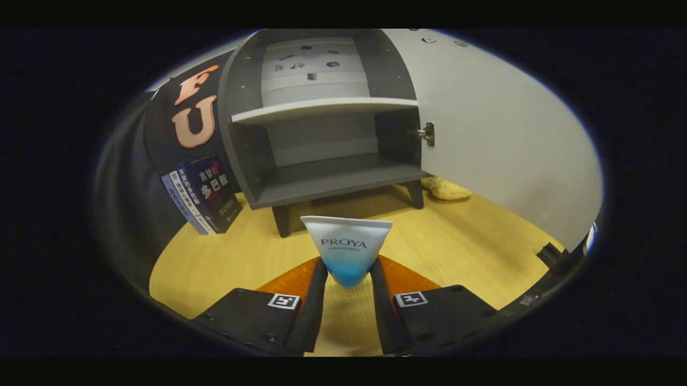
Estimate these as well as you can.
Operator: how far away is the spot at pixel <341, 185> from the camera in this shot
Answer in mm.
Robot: The spot at pixel <341, 185> sits about 327 mm away.
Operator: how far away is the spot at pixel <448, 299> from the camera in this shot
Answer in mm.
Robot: The spot at pixel <448, 299> sits about 63 mm away.
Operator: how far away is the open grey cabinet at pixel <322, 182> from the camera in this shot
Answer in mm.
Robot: The open grey cabinet at pixel <322, 182> sits about 359 mm away.
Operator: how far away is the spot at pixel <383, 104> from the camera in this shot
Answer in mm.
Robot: The spot at pixel <383, 104> sits about 324 mm away.
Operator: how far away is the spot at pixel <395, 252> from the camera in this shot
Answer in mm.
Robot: The spot at pixel <395, 252> sits about 294 mm away.
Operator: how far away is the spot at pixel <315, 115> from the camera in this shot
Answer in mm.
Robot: The spot at pixel <315, 115> sits about 433 mm away.
